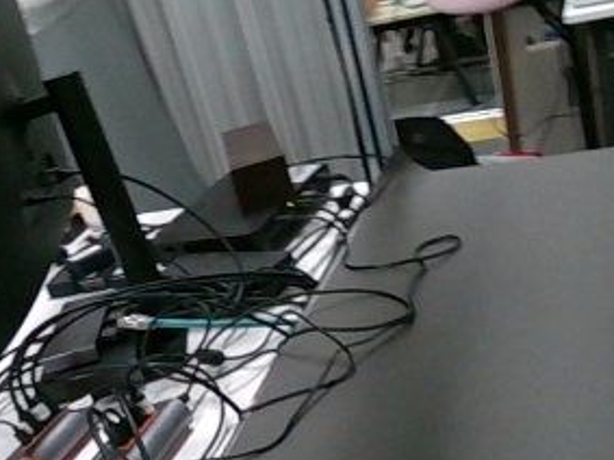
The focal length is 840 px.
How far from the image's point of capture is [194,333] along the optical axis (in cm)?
92.7

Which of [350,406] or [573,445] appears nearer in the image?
[573,445]

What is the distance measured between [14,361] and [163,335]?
172 millimetres

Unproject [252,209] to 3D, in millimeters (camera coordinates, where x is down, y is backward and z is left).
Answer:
(-29, -1203, 76)

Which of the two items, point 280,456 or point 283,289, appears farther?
point 283,289

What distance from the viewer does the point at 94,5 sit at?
244.1 centimetres

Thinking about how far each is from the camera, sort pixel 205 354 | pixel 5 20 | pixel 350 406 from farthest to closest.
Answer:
1. pixel 5 20
2. pixel 205 354
3. pixel 350 406

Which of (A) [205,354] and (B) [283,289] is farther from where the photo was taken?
(B) [283,289]

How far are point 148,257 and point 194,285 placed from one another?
0.230 ft

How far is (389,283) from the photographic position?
3.206ft

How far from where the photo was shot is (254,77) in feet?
8.34

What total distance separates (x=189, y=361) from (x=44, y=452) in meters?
0.17

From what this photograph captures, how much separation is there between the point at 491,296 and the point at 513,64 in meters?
2.18

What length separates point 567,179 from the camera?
3.713 ft

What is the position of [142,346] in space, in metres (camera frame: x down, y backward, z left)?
(0.124, -0.900, 0.176)

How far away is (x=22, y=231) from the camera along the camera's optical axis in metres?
0.85

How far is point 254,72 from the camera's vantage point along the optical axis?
8.315 feet

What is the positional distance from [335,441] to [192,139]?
2082 mm

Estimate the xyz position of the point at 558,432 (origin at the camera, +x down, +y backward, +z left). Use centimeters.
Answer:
(16.2, -66.3, -20.1)

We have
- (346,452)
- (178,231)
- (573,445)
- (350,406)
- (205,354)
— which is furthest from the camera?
(178,231)

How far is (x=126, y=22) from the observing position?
2584 millimetres

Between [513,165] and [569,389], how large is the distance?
0.57 m

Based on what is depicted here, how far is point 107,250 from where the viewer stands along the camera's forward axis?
1247 millimetres
